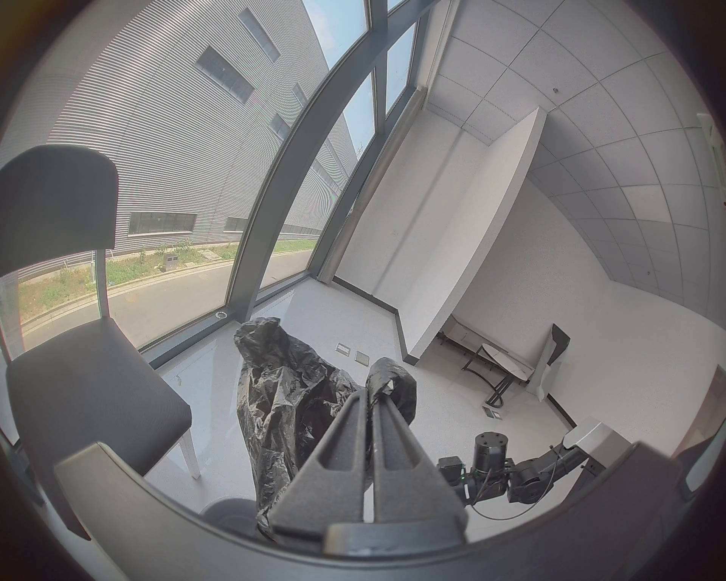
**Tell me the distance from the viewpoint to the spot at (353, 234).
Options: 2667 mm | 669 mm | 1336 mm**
2667 mm

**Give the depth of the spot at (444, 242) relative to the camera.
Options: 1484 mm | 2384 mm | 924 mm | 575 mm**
2384 mm

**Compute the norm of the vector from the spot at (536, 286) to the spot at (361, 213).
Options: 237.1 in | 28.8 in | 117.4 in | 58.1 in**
117.4 in

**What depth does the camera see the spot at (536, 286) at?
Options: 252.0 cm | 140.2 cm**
252.0 cm

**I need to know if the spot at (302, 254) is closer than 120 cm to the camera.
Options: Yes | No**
No

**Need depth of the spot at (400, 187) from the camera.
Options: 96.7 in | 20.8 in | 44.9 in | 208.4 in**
96.7 in

